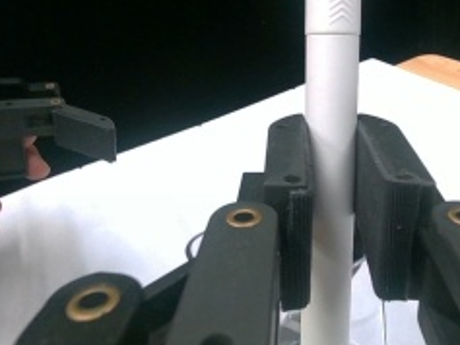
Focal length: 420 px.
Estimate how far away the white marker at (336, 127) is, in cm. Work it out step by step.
Real size: about 1.0 cm
Edges: (309, 127), (353, 128)
Size in the image = sqrt((353 - 309)^2 + (128 - 127)^2) = 44 px
Depth = focal length * real size / size in the image = 420 * 1.0 / 44 = 9.5 cm
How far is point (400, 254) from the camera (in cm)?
7.7
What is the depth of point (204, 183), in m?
0.371
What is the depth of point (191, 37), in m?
0.796
